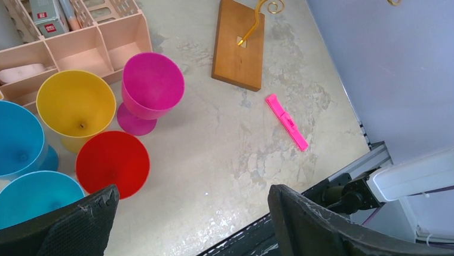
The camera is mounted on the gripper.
If this photo were mirrored left-to-right, would the yellow cup at (x=75, y=100) then appear to the right of the magenta cup at (x=153, y=77)? yes
Viewing this image upside down (turned, not mirrored), which side of the magenta cup at (x=153, y=77) is the yellow cup at (x=75, y=100) on, left or right? right
